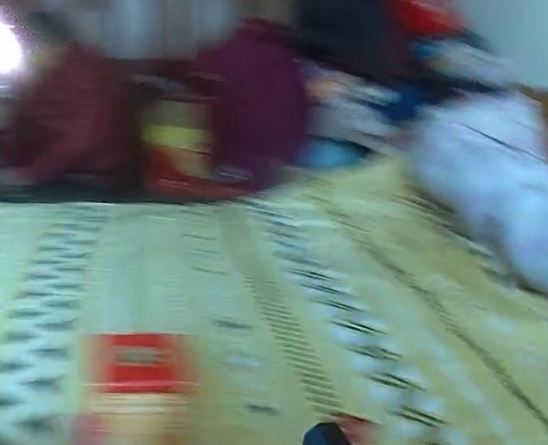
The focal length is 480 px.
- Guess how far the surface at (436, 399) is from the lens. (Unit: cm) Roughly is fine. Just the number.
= 65
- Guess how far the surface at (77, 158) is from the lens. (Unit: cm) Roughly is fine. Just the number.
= 148
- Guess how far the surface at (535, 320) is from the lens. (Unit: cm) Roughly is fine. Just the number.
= 86
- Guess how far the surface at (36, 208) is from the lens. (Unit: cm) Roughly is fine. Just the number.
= 122
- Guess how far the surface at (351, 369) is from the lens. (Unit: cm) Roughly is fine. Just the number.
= 69
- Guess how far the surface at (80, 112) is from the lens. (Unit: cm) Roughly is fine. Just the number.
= 150
